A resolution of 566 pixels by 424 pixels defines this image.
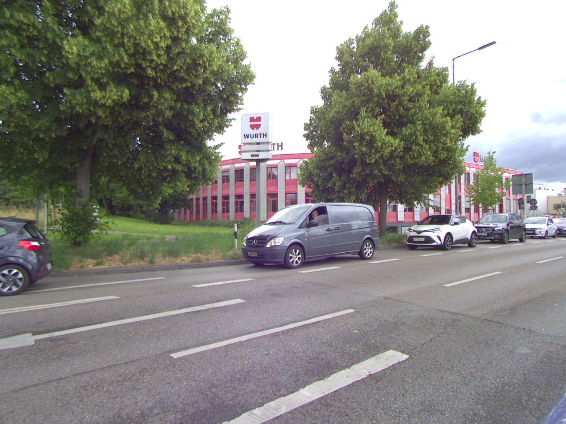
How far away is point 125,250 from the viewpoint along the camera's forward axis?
10.8 meters

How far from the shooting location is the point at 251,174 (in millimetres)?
43650

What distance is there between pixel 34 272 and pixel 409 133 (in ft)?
49.7

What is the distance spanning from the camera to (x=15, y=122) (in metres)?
9.42

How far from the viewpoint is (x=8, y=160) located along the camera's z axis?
36.5ft

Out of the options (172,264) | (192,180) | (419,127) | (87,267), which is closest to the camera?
(87,267)

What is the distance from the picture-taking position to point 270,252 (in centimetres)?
1028

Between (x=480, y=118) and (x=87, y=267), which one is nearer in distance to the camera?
(x=87, y=267)

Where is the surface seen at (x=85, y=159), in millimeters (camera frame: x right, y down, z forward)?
(-6306, -1612, 11916)

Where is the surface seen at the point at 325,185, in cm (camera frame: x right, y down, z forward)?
(226, -134, 2031)

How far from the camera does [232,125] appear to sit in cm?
1237

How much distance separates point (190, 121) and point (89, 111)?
8.78ft

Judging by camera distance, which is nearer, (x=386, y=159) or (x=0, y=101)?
(x=0, y=101)

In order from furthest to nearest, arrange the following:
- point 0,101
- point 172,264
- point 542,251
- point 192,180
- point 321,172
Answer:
point 321,172
point 542,251
point 192,180
point 172,264
point 0,101

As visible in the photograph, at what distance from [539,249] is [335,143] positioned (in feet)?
33.2

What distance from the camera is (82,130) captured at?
1093cm

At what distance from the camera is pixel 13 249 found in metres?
7.04

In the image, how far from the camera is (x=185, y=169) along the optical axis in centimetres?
1272

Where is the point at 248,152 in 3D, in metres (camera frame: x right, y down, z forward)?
(-2.46, -4.16, 27.04)

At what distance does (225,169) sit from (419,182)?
27.9 metres

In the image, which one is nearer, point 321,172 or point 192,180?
point 192,180

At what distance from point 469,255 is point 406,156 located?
6.07m

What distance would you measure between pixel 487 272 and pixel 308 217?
526cm
